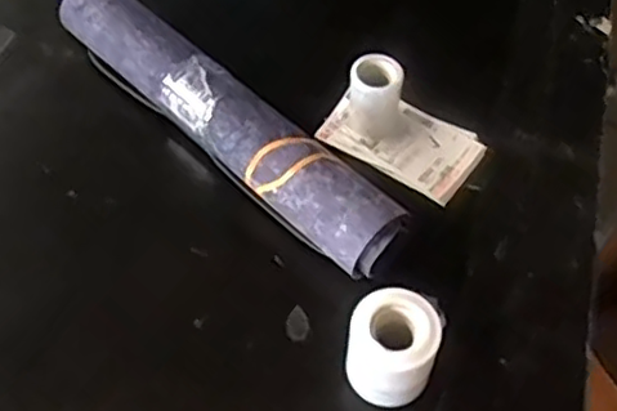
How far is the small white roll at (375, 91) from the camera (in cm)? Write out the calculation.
Edge pixels: (380, 54), (368, 137)
Actual span ~ 7.9 cm
Apparent span = sqrt((380 - 368)**2 + (137 - 54)**2) = 84 px
Focal length ~ 800 px
Depth = focal length * actual span / apparent span = 800 * 7.9 / 84 = 75.2 cm
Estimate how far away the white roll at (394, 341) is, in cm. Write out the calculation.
Edge pixels: (392, 287), (392, 409)
Actual span ~ 8.8 cm
Apparent span = 409 - 287 = 122 px
Depth = focal length * actual span / apparent span = 800 * 8.8 / 122 = 57.7 cm
